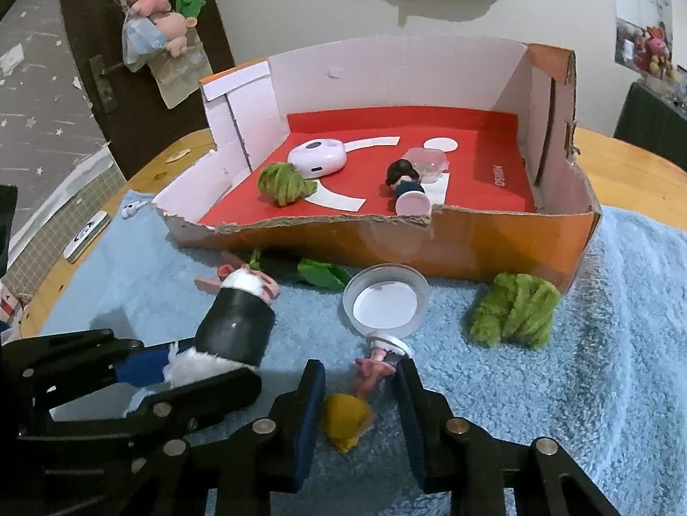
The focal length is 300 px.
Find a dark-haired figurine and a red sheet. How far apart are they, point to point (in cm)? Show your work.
Dark-haired figurine: at (410, 195), depth ~ 16.9 cm
Red sheet: at (485, 136), depth ~ 24.8 cm
Offset in the image plane ~ 13.6 cm
Depth offset = 24.8 - 16.9 = 7.9 cm
Straight-line distance = sqrt(offset in the image plane**2 + depth offset**2) = sqrt(13.6**2 + 7.9**2) = 15.7 cm
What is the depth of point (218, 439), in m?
0.12
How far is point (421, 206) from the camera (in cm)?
17.3
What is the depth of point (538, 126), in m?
0.18
